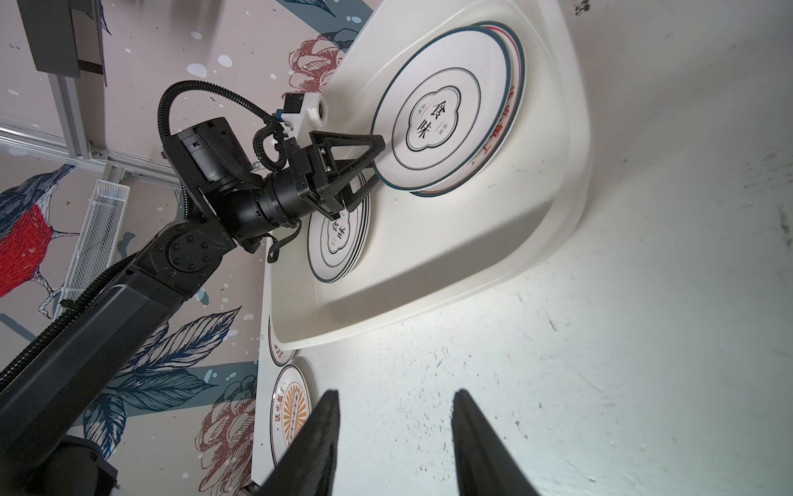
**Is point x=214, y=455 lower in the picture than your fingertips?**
yes

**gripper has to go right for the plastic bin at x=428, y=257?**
yes

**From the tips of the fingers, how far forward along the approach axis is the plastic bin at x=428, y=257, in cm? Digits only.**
21.7

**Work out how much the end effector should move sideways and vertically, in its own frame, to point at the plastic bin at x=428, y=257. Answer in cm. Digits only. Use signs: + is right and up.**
4.2, -7.0

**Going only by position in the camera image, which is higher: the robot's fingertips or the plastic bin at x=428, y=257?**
the plastic bin at x=428, y=257

